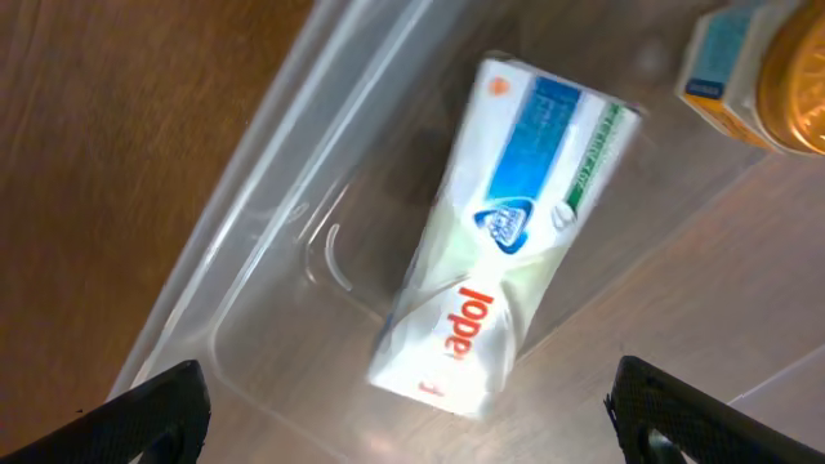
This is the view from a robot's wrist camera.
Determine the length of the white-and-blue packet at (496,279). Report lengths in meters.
0.120 m
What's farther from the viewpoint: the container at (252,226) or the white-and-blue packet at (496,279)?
The container
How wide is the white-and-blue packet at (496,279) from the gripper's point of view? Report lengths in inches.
1.7 in
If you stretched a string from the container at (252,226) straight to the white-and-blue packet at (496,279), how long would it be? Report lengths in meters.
0.115 m
